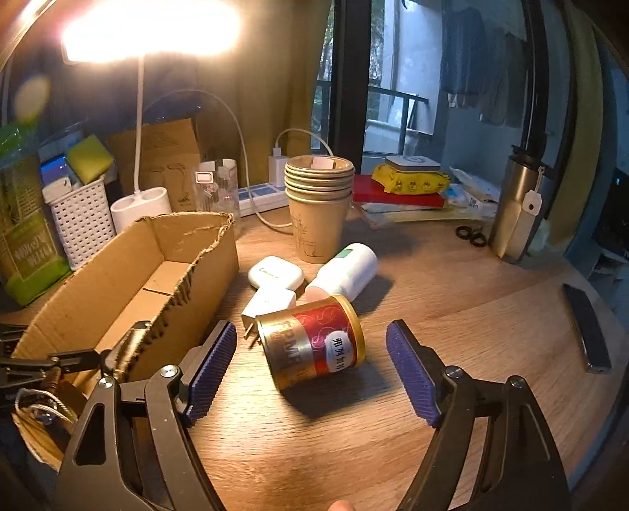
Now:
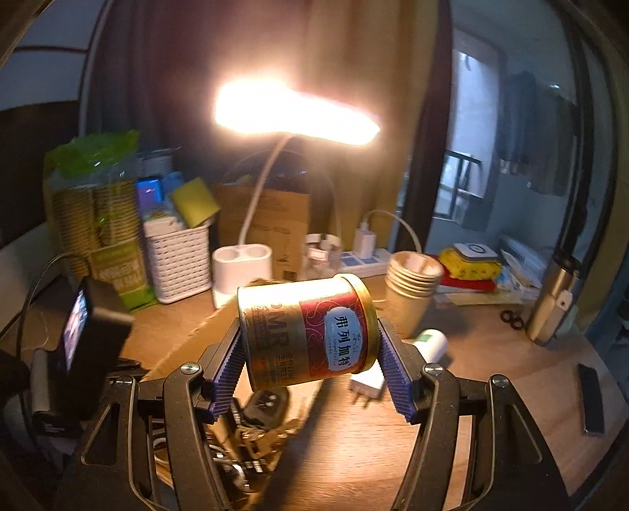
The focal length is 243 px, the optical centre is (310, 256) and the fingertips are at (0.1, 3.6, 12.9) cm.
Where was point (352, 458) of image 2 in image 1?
[246, 425]
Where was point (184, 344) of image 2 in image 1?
[60, 294]
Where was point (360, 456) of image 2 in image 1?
[256, 423]
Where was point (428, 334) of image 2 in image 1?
[349, 248]
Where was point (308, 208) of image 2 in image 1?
[195, 134]
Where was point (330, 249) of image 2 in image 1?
[228, 175]
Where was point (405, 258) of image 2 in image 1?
[309, 163]
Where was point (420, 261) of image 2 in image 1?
[329, 163]
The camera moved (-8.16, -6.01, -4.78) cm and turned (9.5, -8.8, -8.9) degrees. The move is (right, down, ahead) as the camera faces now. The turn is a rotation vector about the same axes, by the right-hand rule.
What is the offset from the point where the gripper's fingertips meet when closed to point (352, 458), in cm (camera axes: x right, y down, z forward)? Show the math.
Match in image 1: (246, 425)
Lens distortion: too large to triangulate
Depth by eye ≈ 16.6 cm
Right of the camera ≈ 3.9 cm
Down from the camera ≈ 18.9 cm
From the fingertips = (right, down, depth) − fingertips = (3.9, 18.9, 16.6) − (0.1, 3.6, 12.9) = (3.8, 15.3, 3.7) cm
Would closing now pinch that exact spot? no
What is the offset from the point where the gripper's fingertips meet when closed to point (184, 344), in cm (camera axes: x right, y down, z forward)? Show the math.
Match in image 1: (60, 294)
Lens distortion: too large to triangulate
Depth by eye ≈ 19.7 cm
Right of the camera ≈ -11.9 cm
Down from the camera ≈ 8.3 cm
From the fingertips = (right, down, depth) − fingertips = (-11.9, 8.3, 19.7) − (0.1, 3.6, 12.9) = (-12.0, 4.7, 6.8) cm
Would closing now pinch that exact spot? no
